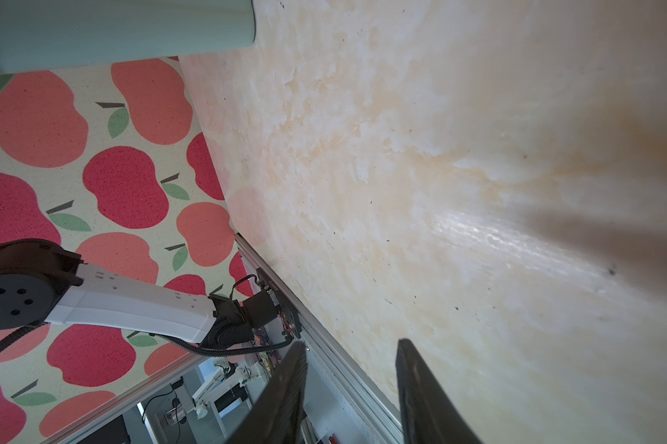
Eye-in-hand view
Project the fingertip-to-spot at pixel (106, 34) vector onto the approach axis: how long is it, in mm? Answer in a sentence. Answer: In the gripper's forward direction, the gap from the tips to the spot at pixel (106, 34) measures 141 mm.
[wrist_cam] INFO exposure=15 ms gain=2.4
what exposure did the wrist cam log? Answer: 15 ms
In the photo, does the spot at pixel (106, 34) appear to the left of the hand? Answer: yes
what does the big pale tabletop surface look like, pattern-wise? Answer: It has a mottled cream and tan marbled look with small dark specks.
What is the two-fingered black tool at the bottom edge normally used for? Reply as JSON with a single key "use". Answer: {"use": "gripping and picking up objects"}
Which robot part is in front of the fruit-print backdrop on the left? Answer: a white and black robot arm
